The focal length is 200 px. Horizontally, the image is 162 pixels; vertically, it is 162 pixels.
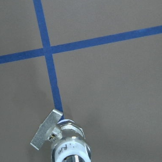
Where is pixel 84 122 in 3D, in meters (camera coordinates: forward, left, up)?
(0.268, -0.004, -0.056)

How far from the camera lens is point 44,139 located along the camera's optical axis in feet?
0.71

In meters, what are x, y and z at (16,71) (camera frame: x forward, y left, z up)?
(0.249, 0.083, 0.012)

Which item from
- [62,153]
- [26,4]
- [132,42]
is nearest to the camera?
[62,153]

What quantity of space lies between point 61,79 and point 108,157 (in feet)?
0.42

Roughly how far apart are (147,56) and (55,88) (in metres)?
0.13

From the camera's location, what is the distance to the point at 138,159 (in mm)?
284

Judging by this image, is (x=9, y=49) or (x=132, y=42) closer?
(x=9, y=49)

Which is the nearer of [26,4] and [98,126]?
[26,4]

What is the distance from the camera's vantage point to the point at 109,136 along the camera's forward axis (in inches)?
10.82

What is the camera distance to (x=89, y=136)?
0.889 feet

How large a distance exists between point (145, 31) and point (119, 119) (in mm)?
120

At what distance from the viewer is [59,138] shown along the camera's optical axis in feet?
0.66

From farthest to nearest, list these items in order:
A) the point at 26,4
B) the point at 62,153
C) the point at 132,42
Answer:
the point at 132,42
the point at 26,4
the point at 62,153

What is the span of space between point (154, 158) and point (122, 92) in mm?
105

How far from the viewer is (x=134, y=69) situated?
0.27 meters

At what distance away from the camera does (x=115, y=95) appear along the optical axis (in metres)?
0.27

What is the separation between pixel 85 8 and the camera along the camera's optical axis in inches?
9.94

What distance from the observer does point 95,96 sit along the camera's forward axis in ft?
0.87

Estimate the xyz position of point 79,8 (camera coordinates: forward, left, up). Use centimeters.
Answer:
(25.1, 0.3, 9.2)

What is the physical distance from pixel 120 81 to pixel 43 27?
0.12m

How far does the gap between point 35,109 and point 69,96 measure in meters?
0.05

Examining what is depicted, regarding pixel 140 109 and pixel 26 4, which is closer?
pixel 26 4
